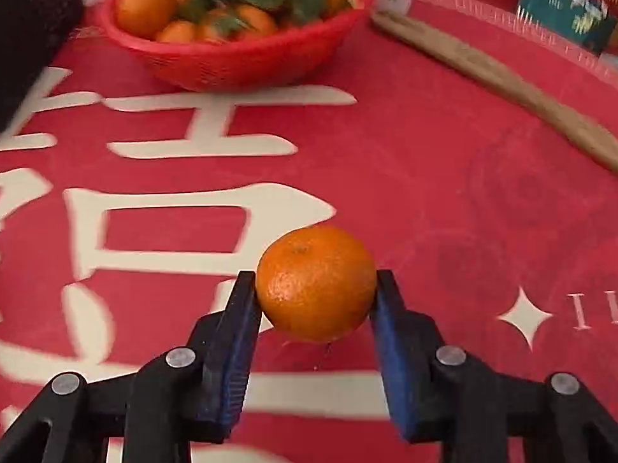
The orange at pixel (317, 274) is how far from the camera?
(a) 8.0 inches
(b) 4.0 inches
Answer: (b)
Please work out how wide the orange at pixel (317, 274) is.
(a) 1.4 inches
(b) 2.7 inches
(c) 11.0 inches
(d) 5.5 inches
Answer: (a)
